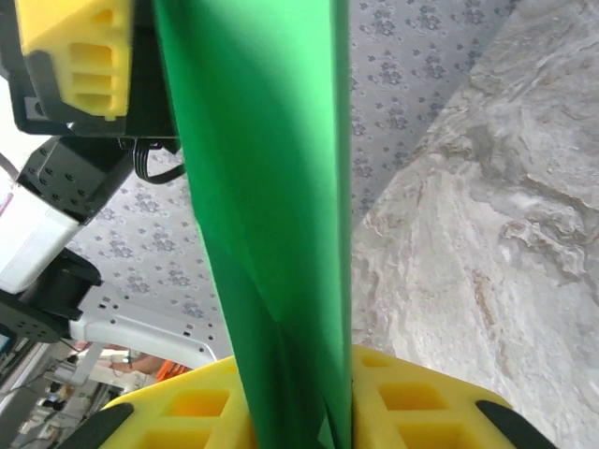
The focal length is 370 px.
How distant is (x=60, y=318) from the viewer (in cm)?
41.0

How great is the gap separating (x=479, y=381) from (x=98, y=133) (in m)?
0.355

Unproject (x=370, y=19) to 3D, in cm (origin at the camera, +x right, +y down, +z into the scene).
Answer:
(12.4, -37.0, 65.1)

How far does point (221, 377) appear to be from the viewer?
0.238 ft

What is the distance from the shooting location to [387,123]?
72.0 cm

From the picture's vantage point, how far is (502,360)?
1.056 feet

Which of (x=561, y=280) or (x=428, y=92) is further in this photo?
(x=428, y=92)

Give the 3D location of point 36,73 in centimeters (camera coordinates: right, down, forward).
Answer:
(-7.5, -4.3, 10.2)

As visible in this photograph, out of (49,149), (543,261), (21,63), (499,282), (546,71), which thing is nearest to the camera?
(21,63)

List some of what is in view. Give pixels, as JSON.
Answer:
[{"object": "paper", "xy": [271, 188]}]

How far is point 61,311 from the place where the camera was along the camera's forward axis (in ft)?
1.327

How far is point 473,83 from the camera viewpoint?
60.2 cm

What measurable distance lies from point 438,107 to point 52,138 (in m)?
0.674

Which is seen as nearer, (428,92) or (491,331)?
(491,331)

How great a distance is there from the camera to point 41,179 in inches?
10.00

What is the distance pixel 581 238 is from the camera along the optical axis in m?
0.316

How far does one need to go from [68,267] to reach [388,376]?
46.3 centimetres

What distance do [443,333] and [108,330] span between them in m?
0.378
